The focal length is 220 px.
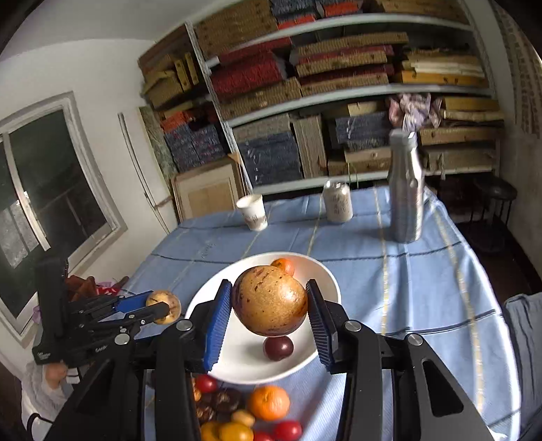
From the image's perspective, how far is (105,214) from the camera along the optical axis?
120.5 centimetres

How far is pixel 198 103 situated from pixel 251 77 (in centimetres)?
79.0

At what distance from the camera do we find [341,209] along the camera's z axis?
47.8 centimetres

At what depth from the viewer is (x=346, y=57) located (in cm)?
88.2

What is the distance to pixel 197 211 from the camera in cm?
159.0

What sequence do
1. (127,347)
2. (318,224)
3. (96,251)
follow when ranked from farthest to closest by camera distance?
(96,251) → (318,224) → (127,347)

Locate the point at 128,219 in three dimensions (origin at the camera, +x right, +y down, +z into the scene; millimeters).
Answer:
(-1024, -15, 1301)

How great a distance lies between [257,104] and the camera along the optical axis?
1.197 meters

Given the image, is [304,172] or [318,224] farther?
[304,172]

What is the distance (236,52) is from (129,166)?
42.77 inches

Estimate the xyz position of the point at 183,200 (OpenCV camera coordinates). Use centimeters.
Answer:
(-69.4, -16.2, 161.5)

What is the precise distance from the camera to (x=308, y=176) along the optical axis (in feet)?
4.619

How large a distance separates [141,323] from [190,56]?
172.1 cm

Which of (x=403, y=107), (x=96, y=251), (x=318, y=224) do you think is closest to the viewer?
(x=318, y=224)

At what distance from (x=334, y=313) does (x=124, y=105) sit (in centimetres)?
189.7

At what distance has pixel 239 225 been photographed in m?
0.651

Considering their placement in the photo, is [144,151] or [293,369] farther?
[144,151]

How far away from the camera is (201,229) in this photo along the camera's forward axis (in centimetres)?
71.2

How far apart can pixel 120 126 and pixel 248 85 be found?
1.009 m

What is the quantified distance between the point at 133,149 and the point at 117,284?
1.079 metres

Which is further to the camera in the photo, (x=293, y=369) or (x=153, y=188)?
(x=153, y=188)

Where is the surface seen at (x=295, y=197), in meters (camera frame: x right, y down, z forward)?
(0.169, -0.161, 1.506)

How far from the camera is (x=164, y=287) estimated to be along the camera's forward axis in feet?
1.559
